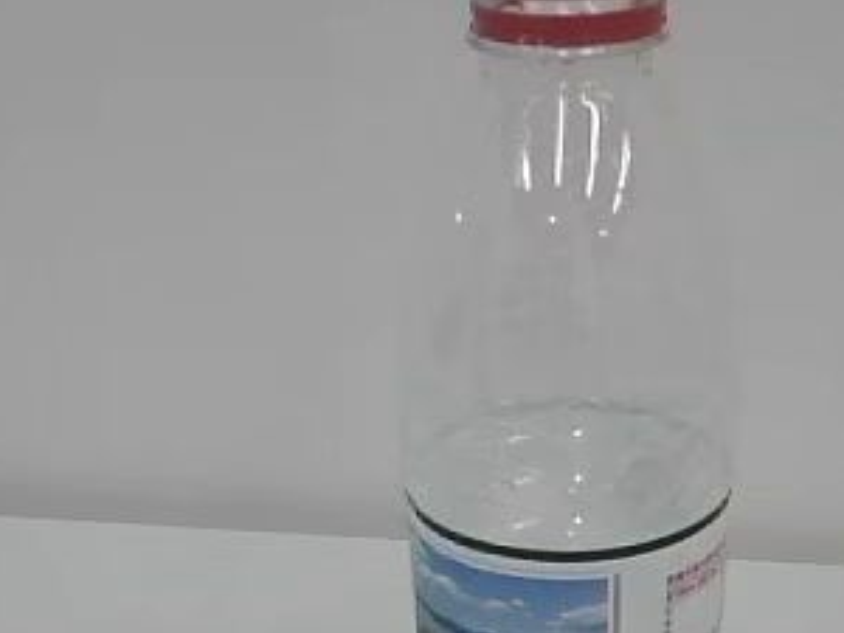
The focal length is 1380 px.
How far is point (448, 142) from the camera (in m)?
0.441
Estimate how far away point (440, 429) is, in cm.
24.7
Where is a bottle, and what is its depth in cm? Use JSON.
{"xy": [569, 364], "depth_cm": 23.6}
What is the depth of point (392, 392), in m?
0.489
